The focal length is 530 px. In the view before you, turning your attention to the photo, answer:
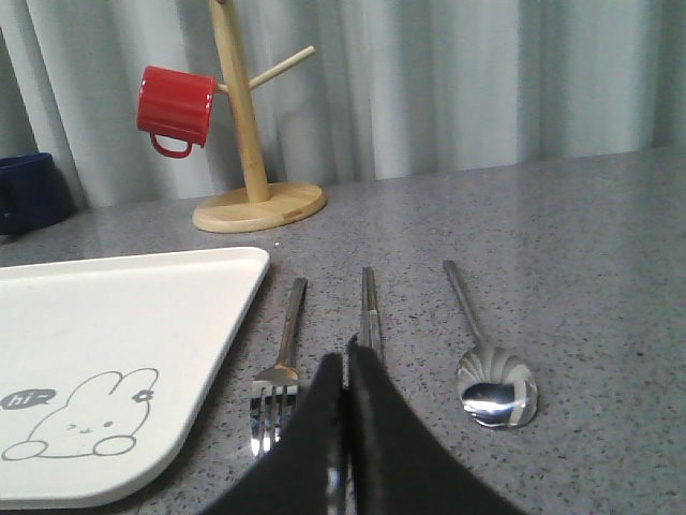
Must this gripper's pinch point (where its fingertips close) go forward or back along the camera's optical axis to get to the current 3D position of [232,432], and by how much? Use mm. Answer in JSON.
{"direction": "forward", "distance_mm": 141}

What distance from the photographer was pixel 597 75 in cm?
61.7

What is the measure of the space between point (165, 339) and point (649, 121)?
595 mm

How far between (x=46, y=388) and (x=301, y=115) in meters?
0.434

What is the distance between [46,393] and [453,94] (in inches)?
20.60

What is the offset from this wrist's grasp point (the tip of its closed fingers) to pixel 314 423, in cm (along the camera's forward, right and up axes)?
(-3.3, -0.7, 0.4)

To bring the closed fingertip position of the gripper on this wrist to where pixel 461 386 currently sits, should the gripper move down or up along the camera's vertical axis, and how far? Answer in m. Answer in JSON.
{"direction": "down", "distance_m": 0.038}

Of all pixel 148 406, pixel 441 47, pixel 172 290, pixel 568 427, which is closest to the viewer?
pixel 568 427

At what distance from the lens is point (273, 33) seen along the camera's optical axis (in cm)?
61.4

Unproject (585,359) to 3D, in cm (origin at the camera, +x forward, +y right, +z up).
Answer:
(27.8, 12.9, -6.0)

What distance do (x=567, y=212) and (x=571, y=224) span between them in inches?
1.24

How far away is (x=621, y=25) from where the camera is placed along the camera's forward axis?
1.937 feet

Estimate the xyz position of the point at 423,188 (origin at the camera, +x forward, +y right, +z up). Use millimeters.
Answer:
(607, 97, 65)

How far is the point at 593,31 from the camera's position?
1.967 ft

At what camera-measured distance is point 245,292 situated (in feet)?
1.306

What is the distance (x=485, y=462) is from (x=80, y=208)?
64.3 cm

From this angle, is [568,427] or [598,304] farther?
[598,304]

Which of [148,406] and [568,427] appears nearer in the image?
[568,427]

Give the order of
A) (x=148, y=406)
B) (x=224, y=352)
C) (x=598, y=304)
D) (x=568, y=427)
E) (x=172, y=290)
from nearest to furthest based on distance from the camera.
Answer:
(x=568, y=427), (x=148, y=406), (x=224, y=352), (x=598, y=304), (x=172, y=290)

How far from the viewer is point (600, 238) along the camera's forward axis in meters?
0.417

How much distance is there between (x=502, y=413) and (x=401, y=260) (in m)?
0.195

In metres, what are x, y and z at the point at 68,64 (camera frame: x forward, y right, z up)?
(0.641, -0.327, 0.217)

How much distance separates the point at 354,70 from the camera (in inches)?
24.98

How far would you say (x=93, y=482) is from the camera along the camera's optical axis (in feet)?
0.726

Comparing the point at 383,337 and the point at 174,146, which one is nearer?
the point at 383,337

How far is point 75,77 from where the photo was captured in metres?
0.648

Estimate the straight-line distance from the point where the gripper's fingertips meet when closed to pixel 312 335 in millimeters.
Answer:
219
